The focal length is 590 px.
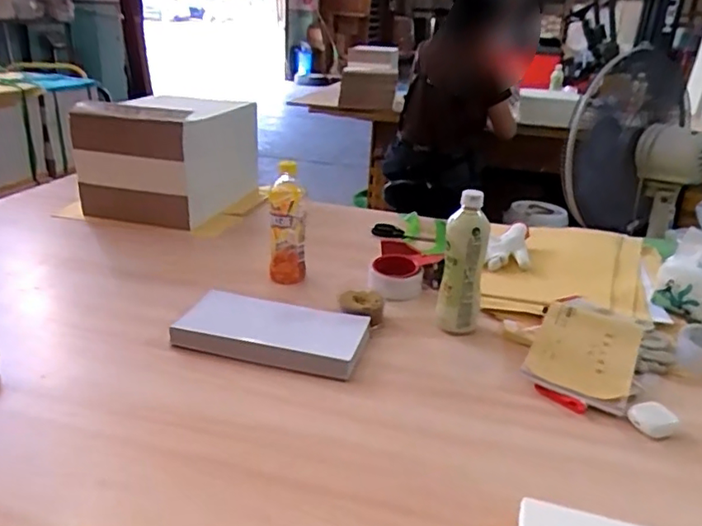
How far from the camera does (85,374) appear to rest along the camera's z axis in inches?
30.20

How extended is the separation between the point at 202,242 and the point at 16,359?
485 mm

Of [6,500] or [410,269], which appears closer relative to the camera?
[6,500]

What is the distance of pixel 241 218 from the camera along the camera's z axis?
1340 millimetres

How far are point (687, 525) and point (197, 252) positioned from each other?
943 millimetres

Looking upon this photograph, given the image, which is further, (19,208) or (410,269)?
(19,208)

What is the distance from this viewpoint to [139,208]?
1.286 metres

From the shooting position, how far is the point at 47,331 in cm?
86.8

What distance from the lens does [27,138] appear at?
2360mm

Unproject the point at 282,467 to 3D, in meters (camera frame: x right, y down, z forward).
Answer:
(-0.073, 0.219, 0.626)

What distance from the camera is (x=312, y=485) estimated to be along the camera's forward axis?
603 millimetres

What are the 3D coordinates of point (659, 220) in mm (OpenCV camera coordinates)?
(711, -98, 1349)

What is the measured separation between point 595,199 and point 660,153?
0.692ft

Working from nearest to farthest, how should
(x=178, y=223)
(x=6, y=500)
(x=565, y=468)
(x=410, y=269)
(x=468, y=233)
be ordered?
(x=6, y=500)
(x=565, y=468)
(x=468, y=233)
(x=410, y=269)
(x=178, y=223)

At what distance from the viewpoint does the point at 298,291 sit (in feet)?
3.476

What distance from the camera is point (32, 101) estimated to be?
7.443ft

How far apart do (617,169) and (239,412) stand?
3.637 ft

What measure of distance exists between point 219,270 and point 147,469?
572mm

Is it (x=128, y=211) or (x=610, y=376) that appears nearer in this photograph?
(x=610, y=376)

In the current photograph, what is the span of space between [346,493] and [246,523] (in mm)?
104

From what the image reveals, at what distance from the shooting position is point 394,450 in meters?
0.652

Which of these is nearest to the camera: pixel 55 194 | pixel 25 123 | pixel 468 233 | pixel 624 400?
pixel 624 400

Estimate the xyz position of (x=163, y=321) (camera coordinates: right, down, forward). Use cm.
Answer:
(-28.2, 8.9, 88.2)
